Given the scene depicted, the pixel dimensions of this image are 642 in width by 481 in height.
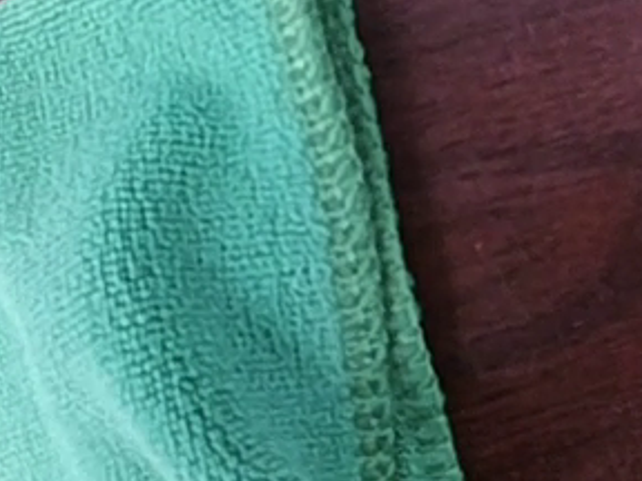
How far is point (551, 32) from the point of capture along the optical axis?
86mm

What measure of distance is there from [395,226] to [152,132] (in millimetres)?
32

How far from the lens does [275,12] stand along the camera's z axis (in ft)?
0.28

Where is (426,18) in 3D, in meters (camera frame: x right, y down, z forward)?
(0.013, -0.028, 0.091)

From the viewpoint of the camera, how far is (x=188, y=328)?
91 mm

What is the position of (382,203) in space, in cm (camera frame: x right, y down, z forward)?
(0.7, -0.4, 9.1)

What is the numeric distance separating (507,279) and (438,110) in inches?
0.88

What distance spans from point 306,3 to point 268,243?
0.03 meters

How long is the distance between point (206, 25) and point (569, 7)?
4.4 centimetres

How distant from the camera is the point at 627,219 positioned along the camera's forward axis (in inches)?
3.30

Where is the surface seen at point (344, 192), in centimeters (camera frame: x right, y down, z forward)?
(0.3, -0.5, 8.6)

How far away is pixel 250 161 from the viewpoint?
9.0 cm

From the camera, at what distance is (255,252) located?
9.1 cm

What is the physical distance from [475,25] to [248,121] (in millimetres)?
30

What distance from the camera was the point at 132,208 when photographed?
0.301 feet

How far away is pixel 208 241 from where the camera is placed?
92 millimetres

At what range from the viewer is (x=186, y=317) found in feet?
0.30

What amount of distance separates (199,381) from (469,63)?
0.05 meters
